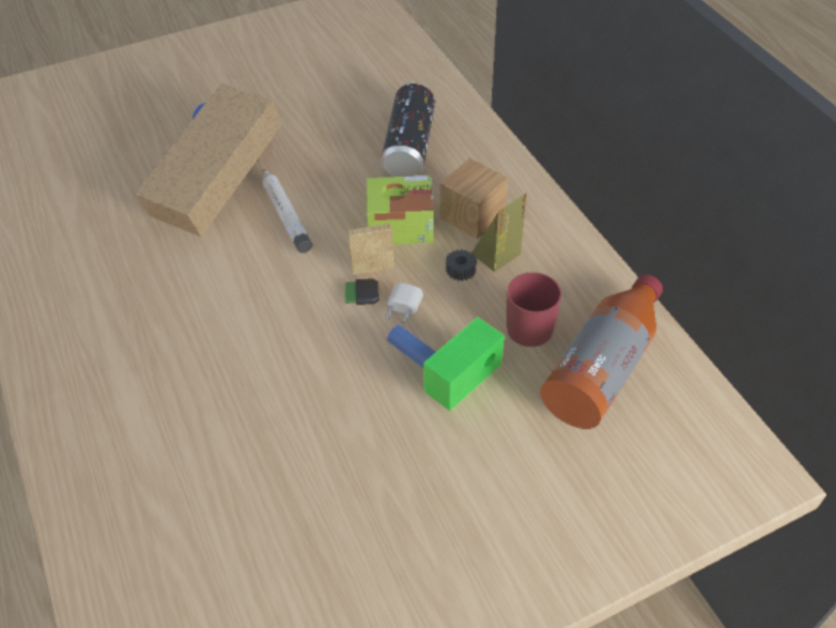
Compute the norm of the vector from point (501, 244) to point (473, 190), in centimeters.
7.7 cm
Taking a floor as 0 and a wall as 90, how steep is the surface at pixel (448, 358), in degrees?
0°
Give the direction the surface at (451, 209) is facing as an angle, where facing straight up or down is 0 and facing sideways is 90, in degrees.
90°
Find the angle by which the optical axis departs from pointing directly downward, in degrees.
40°
